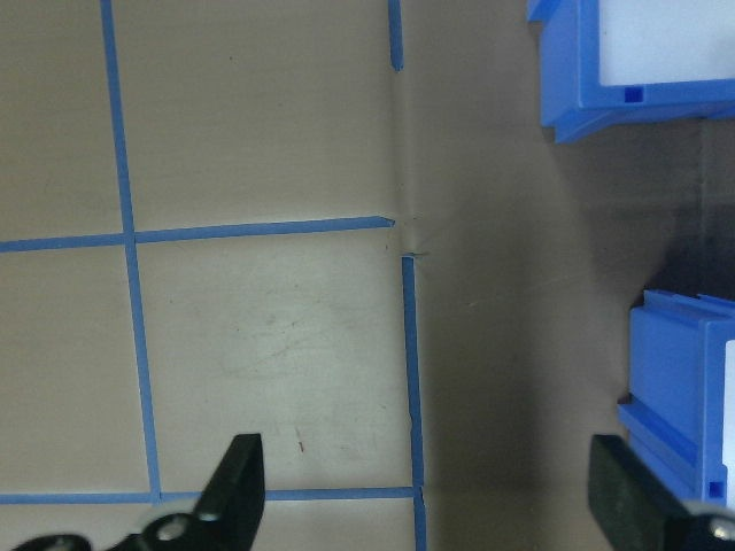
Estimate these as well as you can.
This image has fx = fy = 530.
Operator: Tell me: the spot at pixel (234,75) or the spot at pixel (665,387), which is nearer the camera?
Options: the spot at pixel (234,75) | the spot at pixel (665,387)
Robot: the spot at pixel (665,387)
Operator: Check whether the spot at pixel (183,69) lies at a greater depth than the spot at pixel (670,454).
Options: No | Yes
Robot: Yes
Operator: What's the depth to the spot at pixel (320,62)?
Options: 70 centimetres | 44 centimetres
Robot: 44 centimetres
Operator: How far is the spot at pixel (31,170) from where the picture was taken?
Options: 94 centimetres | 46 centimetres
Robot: 46 centimetres
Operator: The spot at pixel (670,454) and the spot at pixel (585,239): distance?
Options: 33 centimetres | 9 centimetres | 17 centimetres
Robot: 17 centimetres
